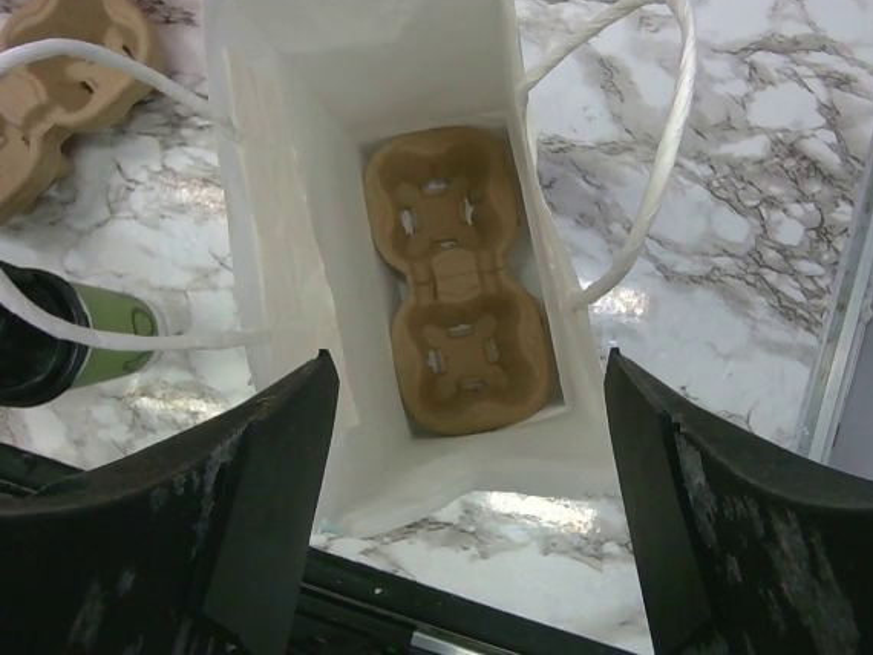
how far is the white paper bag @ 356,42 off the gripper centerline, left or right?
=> 57 mm to the left
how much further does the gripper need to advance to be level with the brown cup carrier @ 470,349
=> roughly 176 mm
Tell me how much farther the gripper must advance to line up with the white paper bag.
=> roughly 187 mm
